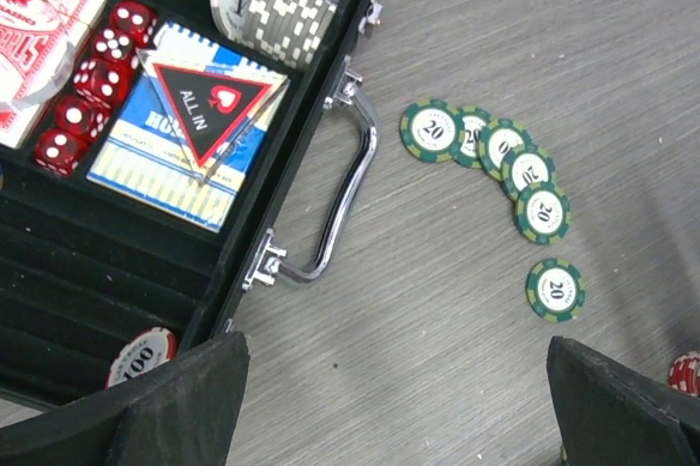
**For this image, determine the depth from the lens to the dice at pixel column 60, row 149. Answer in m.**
0.241 m

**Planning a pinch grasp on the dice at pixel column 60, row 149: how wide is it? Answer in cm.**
2.0 cm

